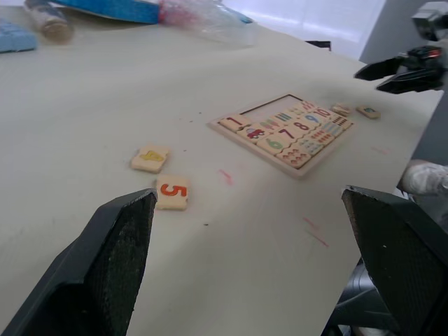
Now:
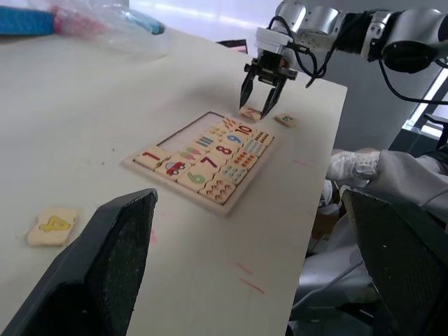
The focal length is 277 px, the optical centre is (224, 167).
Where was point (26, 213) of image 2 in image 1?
[131, 146]
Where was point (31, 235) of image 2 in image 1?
[135, 160]
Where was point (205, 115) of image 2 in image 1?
[284, 97]
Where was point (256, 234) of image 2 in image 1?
[327, 199]
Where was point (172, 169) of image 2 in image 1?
[252, 133]
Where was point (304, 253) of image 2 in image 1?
hidden
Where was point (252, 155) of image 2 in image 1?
[329, 134]
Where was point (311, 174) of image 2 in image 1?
[391, 161]
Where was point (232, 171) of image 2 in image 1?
[308, 144]
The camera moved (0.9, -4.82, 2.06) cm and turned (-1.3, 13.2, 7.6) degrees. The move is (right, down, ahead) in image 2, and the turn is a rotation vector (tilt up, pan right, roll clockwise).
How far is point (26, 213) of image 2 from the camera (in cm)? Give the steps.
In image 1: (131, 146)
Lens distortion: small
With the camera's turn undone = (131, 146) rotated by (1.3, -13.2, -7.6) degrees = (50, 155)
Shift in y = 155 − 213 = -58 px
Pixels from centre = 155 − 167 = -12 px
Depth = (focal length × move down − pixels from centre × move ahead) ÷ shift = (277 × (-4.82) − (-12) × 2.06) ÷ (-58) = (-1335.14 − (-24.72)) ÷ (-58) = -1310.42 ÷ (-58) = 22.6 cm
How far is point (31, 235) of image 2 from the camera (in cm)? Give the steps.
In image 1: (135, 160)
Lens distortion: small
With the camera's turn undone = (135, 160) rotated by (1.3, -13.2, -7.6) degrees = (57, 170)
Shift in y = 170 − 235 = -65 px
Pixels from centre = 170 − 167 = 3 px
Depth = (focal length × move down − pixels from centre × move ahead) ÷ shift = (277 × (-4.82) − 3 × 2.06) ÷ (-65) = (-1335.14 − 6.18) ÷ (-65) = -1341.32 ÷ (-65) = 20.6 cm
